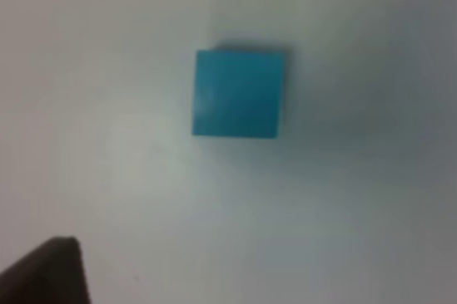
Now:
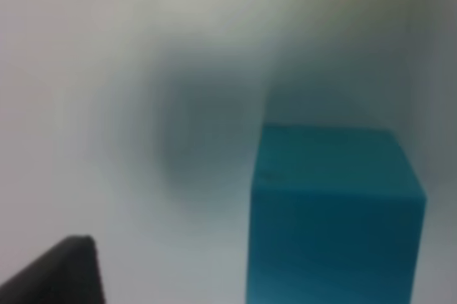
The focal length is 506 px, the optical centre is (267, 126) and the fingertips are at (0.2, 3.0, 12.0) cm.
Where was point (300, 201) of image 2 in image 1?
[222, 62]
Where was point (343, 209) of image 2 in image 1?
[244, 66]
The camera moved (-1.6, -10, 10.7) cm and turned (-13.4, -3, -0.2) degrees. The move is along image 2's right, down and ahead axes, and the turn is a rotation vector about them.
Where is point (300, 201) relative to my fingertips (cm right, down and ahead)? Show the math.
In image 1: (222, 62)
Lens distortion: small
Without the rotation = (222, 62) rotated by (13.4, 3, 0.2) degrees = (247, -64)
Parallax in y = -64 - 201 = -265 px
Pixels from centre = -64 - 126 = -190 px
Depth = (focal length × move down - pixels from centre × move ahead) / parallax = (506 × (-10) - (-190) × 10.7) / (-265) = (-5060 - (-2033)) / (-265) = -3027 / (-265) = 11.4 cm
Right of the camera = (x - centre x) × depth / focal length = (300 - 267) × 11.4 / 506 = 0.7 cm
Down from the camera = (y - centre y) × depth / focal length = (201 - 126) × 11.4 / 506 = 1.7 cm
From the fingertips = (right, down, depth) - fingertips = (0.7, 1.7, 11.4) - (0.2, 3.0, 12.0) = (0.5, -1.3, -0.6) cm
Would the fingertips close on that exact spot? maybe
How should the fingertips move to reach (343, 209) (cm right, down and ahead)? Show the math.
In image 1: (244, 66)
Lens distortion: small
Without the rotation = (244, 66) rotated by (13.4, 3, 0.2) degrees = (271, -60)
Parallax in y = -60 - 209 = -269 px
Pixels from centre = -60 - 126 = -186 px
Depth = (focal length × move down - pixels from centre × move ahead) / parallax = (506 × (-10) - (-186) × 10.7) / (-269) = (-5060 - (-1990.2)) / (-269) = -3069.8 / (-269) = 11.4 cm
Right of the camera = (x - centre x) × depth / focal length = (343 - 267) × 11.4 / 506 = 1.7 cm
Down from the camera = (y - centre y) × depth / focal length = (209 - 126) × 11.4 / 506 = 1.9 cm
From the fingertips = (right, down, depth) - fingertips = (1.7, 1.9, 11.4) - (0.2, 3.0, 12.0) = (1.5, -1.1, -0.6) cm
Would the fingertips close on that exact spot? maybe
